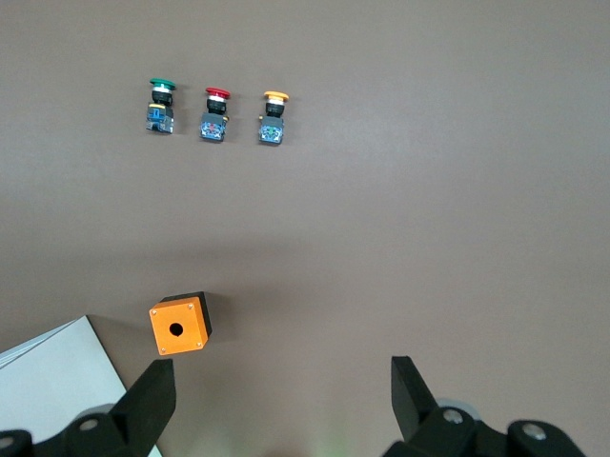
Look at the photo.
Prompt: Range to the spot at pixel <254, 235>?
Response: 25 inches

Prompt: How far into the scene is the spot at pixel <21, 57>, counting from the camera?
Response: 23 inches

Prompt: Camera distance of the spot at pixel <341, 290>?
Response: 25 inches

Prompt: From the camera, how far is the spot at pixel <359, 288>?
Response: 25 inches

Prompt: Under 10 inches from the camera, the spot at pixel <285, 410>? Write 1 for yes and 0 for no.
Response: 0

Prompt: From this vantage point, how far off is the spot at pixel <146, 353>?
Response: 26 inches

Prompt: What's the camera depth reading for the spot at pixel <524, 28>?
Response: 23 inches

